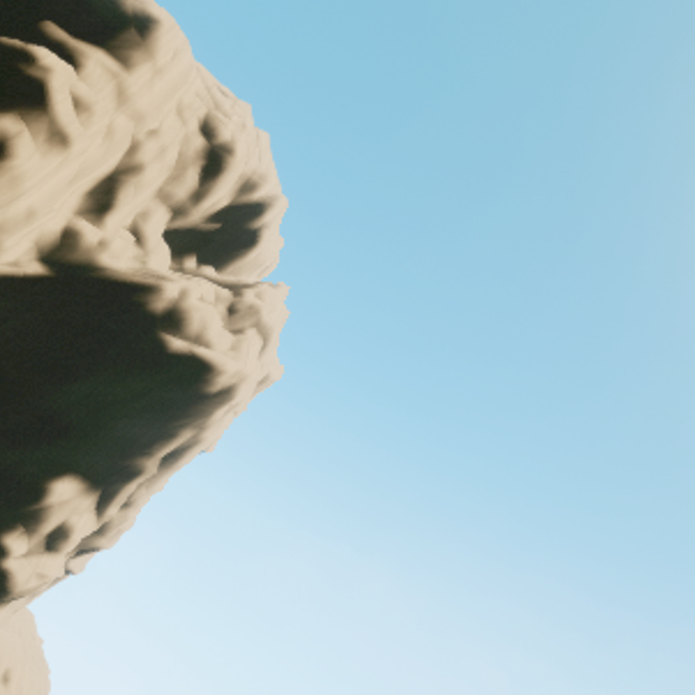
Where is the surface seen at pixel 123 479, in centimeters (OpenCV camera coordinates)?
(-1146, 599, 3763)

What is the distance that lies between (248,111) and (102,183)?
10419 millimetres

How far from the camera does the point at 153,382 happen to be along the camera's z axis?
107 ft

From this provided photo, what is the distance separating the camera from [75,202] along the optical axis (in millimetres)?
27904

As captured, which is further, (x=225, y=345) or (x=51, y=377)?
(x=225, y=345)

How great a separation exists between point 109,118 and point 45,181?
3.74 metres

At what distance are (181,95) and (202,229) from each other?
749cm

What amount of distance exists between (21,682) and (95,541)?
1208 centimetres

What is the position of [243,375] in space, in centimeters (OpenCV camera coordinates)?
(-537, 96, 3555)

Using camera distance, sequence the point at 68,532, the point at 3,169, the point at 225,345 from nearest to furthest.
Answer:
the point at 3,169 → the point at 225,345 → the point at 68,532

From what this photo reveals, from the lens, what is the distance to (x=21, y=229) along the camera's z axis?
25.7 meters

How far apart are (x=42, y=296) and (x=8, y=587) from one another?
14138 mm

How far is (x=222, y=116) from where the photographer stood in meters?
33.3

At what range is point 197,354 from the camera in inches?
1282

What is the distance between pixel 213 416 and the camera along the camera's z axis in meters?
37.3

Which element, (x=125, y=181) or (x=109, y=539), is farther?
(x=109, y=539)

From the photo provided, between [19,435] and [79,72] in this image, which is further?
[19,435]

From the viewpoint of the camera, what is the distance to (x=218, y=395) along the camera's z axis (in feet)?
117

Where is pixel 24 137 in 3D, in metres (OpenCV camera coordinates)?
(-10.95, -6.96, 22.86)

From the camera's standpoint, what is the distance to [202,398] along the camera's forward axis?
115 feet

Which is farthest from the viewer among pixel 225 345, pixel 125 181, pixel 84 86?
pixel 225 345

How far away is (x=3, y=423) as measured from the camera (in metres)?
30.7

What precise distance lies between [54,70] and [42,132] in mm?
2192
